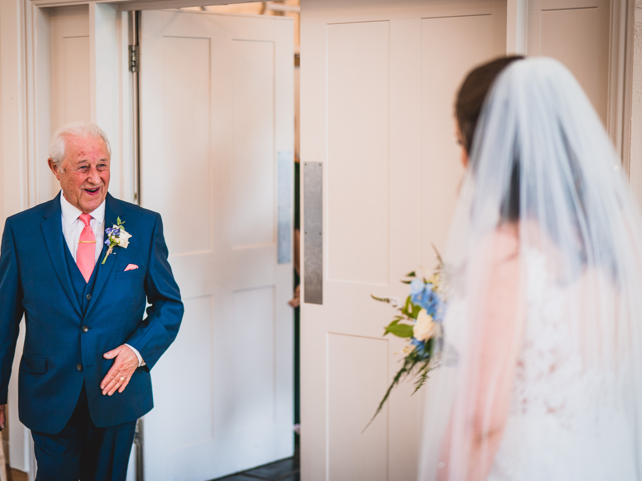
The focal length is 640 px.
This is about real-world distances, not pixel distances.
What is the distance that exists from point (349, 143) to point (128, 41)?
1.24 meters

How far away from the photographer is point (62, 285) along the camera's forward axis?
224 cm

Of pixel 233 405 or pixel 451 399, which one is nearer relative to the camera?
pixel 451 399

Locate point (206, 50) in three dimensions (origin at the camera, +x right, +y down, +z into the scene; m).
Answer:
(-0.60, -0.99, 3.32)

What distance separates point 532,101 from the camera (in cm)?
138

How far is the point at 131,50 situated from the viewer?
10.2 feet

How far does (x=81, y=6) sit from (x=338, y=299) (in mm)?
1873

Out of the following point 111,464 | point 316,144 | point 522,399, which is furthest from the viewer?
point 316,144

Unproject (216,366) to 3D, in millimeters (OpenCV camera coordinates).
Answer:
(-574, 693, 3510)

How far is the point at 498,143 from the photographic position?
1.37 m

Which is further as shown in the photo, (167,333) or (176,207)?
(176,207)

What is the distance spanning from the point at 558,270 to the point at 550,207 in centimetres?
13

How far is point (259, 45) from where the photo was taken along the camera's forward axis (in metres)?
3.51

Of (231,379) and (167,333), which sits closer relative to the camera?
(167,333)

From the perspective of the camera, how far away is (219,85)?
3.39m

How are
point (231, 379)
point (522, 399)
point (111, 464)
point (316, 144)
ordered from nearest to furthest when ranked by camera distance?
point (522, 399)
point (111, 464)
point (316, 144)
point (231, 379)

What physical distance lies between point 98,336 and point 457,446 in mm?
1395

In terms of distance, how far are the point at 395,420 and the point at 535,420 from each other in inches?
55.4

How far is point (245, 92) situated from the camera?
3.49 metres

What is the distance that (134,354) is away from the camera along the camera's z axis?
2287mm

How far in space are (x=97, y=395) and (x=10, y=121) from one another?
1.57 m

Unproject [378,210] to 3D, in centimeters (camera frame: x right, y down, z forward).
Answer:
(24, -13, 273)

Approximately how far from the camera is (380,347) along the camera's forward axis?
109 inches
